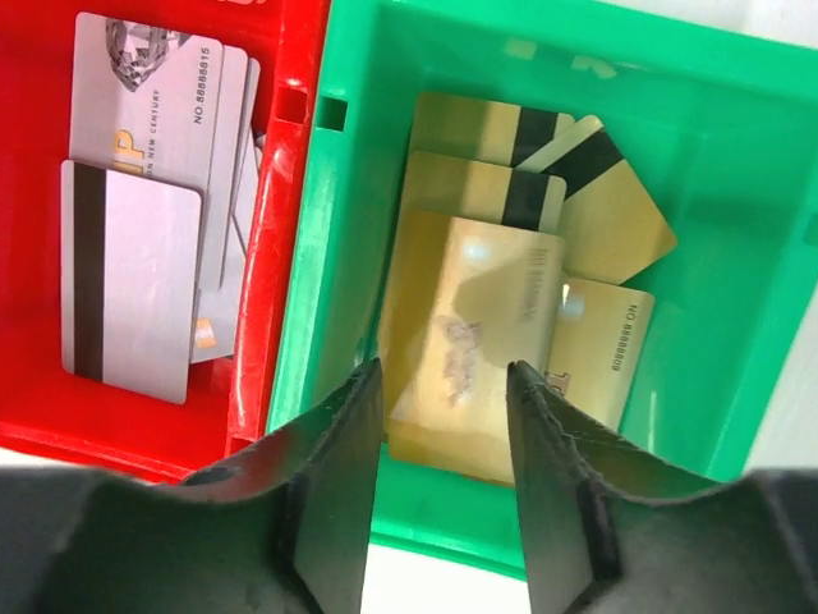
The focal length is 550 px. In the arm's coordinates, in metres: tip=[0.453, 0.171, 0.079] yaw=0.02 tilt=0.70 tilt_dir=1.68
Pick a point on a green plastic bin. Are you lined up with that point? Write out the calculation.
Green plastic bin: pixel (740, 115)
Where the gripper would land if it went straight down: (455, 329)
Gap right in the image ≈ 0.074 m
Gap up in the image ≈ 0.067 m
Image right, in the arm's axes = (cos(yaw), sin(yaw)) = (cos(0.02), sin(0.02)) = (1.000, 0.020)
Image up, in the arm's axes = (-sin(yaw), cos(yaw)) = (-0.020, 1.000)
Move = gap right · image right + gap up · image up = 0.074 · (1.000, 0.020) + 0.067 · (-0.020, 1.000) = (0.073, 0.068) m
Target = tip + move = (0.453, 0.171) + (0.073, 0.068) = (0.526, 0.239) m
Length of the move = √(0.073² + 0.068²) = 0.100 m
Lined up (within 0.02 m)? 0.100 ≥ 0.02, so no
